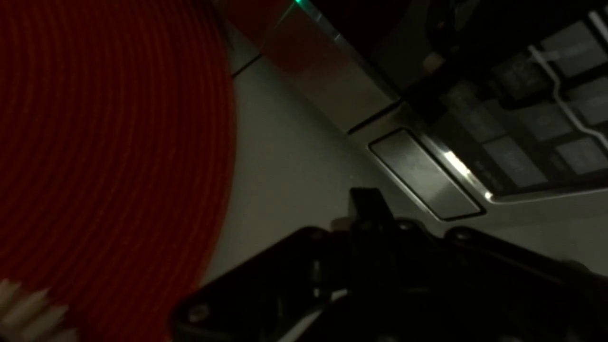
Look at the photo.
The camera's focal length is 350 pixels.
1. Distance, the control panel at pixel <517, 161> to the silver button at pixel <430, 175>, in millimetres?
The distance is about 41mm.
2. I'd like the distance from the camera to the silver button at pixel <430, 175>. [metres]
It's about 0.180m away.
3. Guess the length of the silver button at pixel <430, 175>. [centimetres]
It comes to about 6.1cm.
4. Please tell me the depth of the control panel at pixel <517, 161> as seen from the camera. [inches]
Depth: 5.9in.
